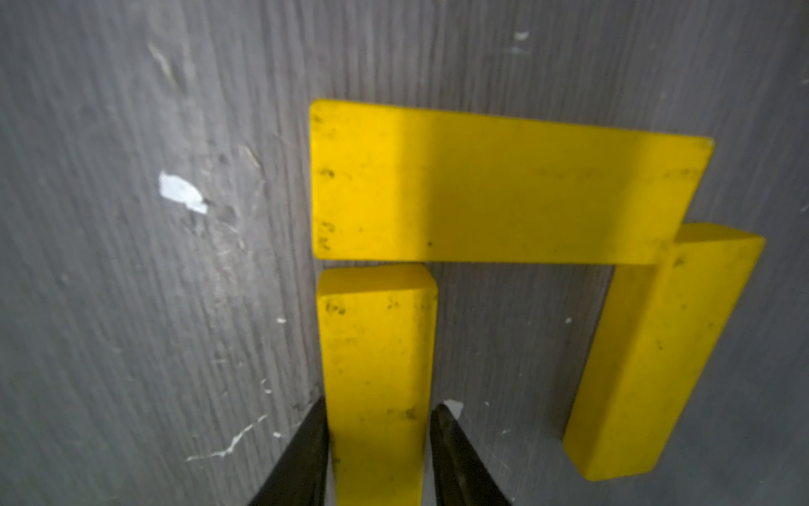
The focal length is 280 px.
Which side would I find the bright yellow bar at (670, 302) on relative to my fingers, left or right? right
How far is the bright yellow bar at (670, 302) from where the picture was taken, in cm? 7.7
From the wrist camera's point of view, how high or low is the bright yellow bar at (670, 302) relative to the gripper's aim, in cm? up 4.2
